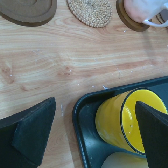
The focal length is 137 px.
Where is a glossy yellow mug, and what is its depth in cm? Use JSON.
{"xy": [119, 120], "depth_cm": 17.1}
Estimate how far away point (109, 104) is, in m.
0.210
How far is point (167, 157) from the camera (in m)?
0.082
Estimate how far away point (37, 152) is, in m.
0.106
